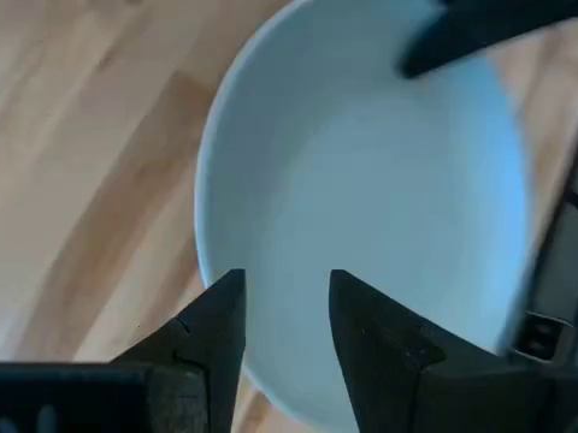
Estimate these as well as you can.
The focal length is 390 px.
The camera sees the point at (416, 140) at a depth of 23cm.
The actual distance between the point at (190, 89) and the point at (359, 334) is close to 25cm.
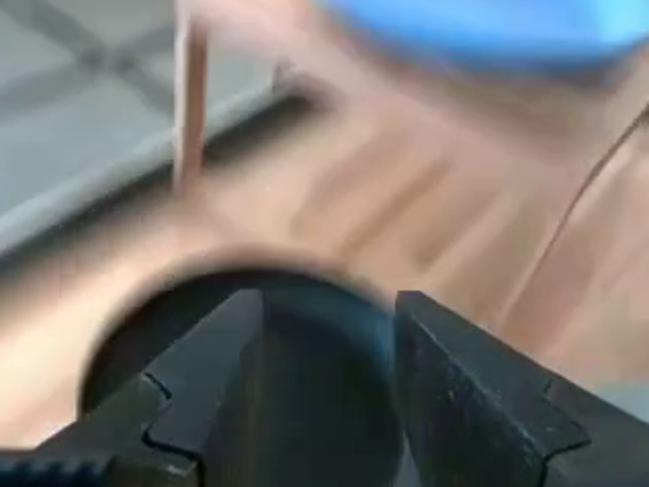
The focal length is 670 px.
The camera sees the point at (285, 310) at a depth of 41cm.
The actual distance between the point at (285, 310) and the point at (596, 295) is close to 23cm.
